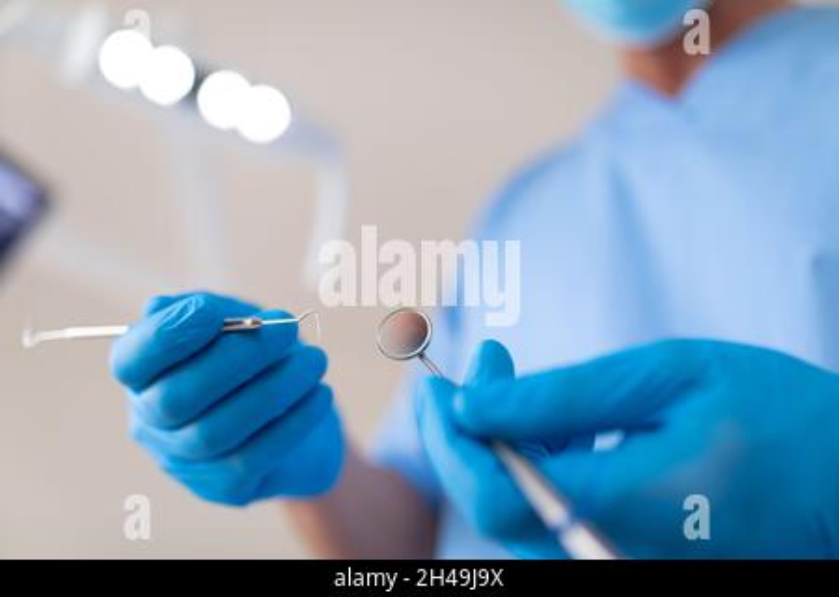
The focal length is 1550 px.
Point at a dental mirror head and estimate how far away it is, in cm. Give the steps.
Location: (407, 336)
Endpoints: (386, 316), (442, 375)
Span in the image = sqrt((442 - 386)^2 + (375 - 316)^2) = 81 px
Actual span: about 3.2 cm
Depth = focal length * actual span / span in the image = 1550 * 3.2 / 81 = 61.2 cm
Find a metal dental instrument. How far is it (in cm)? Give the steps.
Location: (122, 329)
Endpoints: (21, 340), (319, 318)
Span in the image = sqrt((319 - 21)^2 + (340 - 318)^2) = 299 px
Actual span: about 13.8 cm
Depth = focal length * actual span / span in the image = 1550 * 13.8 / 299 = 71.5 cm
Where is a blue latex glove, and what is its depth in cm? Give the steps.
Location: (230, 402)
Endpoints: (131, 329), (334, 480)
Span in the image = sqrt((334 - 131)^2 + (480 - 329)^2) = 253 px
Actual span: about 11.6 cm
Depth = focal length * actual span / span in the image = 1550 * 11.6 / 253 = 71.1 cm
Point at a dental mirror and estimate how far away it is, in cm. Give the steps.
Location: (522, 472)
Endpoints: (388, 314), (597, 558)
Span in the image = sqrt((597 - 388)^2 + (558 - 314)^2) = 321 px
Actual span: about 11.8 cm
Depth = focal length * actual span / span in the image = 1550 * 11.8 / 321 = 57.0 cm
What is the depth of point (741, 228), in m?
0.840
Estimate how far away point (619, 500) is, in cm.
59.0
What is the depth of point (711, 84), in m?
0.917
